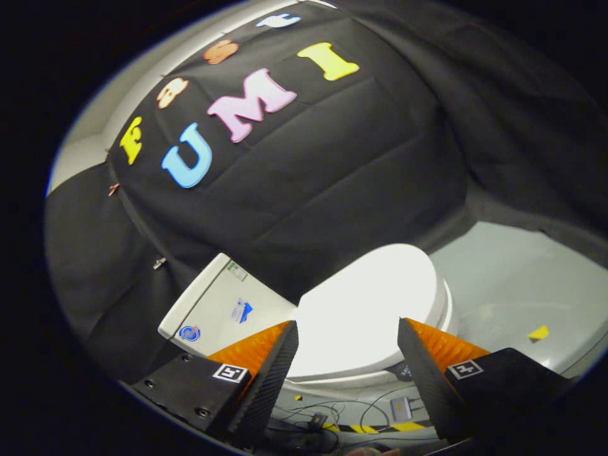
Distance (the white cistern located at [218, 310], the spot at pixel [467, 164]): 114.1 centimetres
deeper object, the spot at pixel [423, 168] vs the spot at pixel [485, 310]: The spot at pixel [423, 168]
farthest of the white cistern located at [218, 310] and the spot at pixel [308, 174]: The spot at pixel [308, 174]
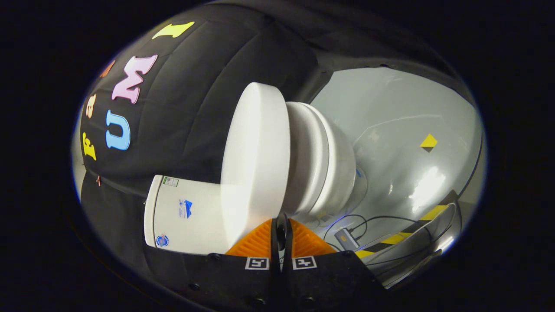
Distance (the spot at pixel [288, 98], the tank located at [186, 214]): 82.7 centimetres
deeper object, the spot at pixel [169, 206] vs the spot at pixel [168, 122]: The spot at pixel [168, 122]
farthest of the tank located at [186, 214] and the spot at pixel [288, 98]: The spot at pixel [288, 98]
